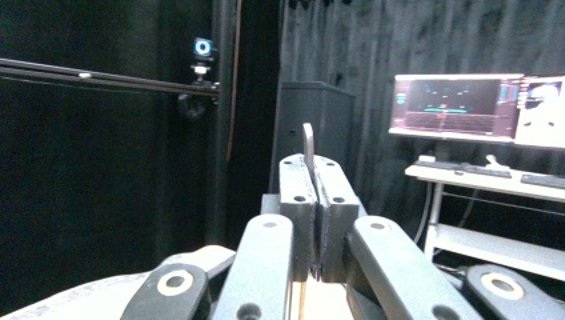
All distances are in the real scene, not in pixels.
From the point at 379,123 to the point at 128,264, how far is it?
68.13 inches

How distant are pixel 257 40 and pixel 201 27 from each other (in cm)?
29.4

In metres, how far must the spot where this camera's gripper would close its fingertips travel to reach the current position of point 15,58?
1.195

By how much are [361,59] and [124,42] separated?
1533 mm

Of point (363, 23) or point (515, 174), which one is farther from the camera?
point (363, 23)

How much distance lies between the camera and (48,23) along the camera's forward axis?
95.6 cm

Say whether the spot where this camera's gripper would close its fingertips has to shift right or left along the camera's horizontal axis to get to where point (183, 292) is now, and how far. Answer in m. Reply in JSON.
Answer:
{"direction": "left", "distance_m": 0.026}

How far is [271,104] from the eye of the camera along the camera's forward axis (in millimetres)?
1523

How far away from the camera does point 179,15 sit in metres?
1.362

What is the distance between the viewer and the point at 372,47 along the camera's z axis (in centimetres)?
203.0

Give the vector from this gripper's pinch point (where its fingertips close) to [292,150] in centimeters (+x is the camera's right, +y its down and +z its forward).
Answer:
(5.2, -6.3, 156.8)

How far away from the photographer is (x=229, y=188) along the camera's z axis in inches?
64.80

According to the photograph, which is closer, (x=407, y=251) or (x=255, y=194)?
(x=407, y=251)

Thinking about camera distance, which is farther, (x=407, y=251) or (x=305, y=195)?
(x=305, y=195)

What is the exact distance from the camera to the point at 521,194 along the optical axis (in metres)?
1.154

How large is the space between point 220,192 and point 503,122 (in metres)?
1.542

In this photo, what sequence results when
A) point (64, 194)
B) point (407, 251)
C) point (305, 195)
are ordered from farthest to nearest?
point (64, 194) → point (305, 195) → point (407, 251)

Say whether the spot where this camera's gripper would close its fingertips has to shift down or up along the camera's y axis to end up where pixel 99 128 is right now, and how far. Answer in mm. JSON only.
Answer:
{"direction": "up", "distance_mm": 130}

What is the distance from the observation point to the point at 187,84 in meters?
1.444

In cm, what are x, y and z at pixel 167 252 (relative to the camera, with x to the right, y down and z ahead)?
(-59.6, 48.2, 149.9)

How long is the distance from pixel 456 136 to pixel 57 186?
1883 mm

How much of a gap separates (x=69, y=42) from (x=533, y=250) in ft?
7.432

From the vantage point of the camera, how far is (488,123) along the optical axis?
59.86 inches

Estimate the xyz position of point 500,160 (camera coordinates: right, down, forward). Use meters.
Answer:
(1.251, 0.005, 1.646)

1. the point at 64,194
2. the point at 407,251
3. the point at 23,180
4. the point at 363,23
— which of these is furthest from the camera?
the point at 363,23

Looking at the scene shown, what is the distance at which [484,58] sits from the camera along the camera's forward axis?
5.544 feet

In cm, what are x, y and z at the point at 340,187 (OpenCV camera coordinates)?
(1.7, 0.8, 8.5)
